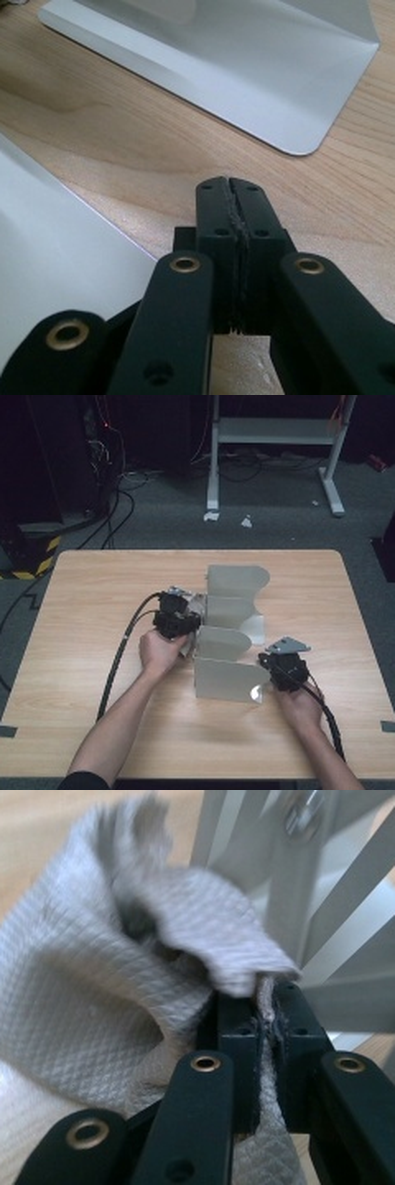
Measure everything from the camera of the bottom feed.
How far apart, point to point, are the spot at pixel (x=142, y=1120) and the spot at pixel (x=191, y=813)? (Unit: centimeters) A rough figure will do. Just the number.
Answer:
18
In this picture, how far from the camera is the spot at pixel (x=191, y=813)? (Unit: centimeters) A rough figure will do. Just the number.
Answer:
20
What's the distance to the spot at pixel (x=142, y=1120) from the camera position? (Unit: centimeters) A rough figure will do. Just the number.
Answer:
7
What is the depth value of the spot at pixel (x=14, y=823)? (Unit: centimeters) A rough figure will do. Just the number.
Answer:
17
